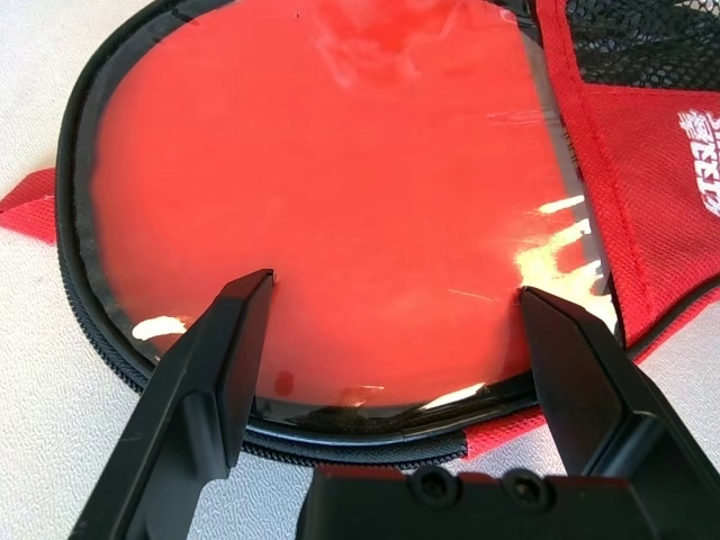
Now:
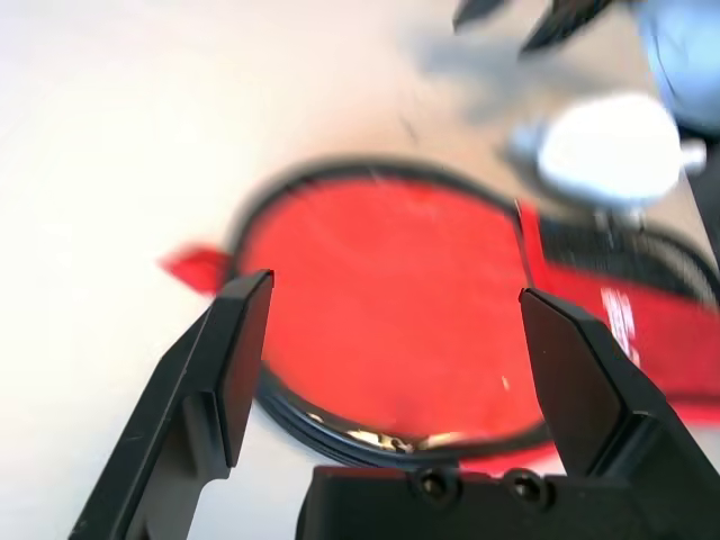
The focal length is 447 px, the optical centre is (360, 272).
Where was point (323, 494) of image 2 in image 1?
on the gripper
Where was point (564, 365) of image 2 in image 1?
on the gripper
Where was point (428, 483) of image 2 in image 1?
on the gripper
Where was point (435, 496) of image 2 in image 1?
on the gripper
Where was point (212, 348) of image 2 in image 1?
on the gripper
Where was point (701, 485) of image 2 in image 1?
on the gripper
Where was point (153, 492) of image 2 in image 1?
on the gripper
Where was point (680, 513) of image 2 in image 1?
on the gripper
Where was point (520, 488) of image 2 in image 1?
on the gripper
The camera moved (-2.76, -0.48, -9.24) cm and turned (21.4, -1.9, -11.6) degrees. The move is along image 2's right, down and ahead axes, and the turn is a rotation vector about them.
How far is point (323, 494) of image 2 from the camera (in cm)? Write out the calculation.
Match in image 1: it moves with the camera, so can't triangulate
Depth ≈ 5.8 cm
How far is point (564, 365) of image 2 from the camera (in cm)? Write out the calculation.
Match in image 1: it moves with the camera, so can't triangulate
Depth ≈ 10.1 cm
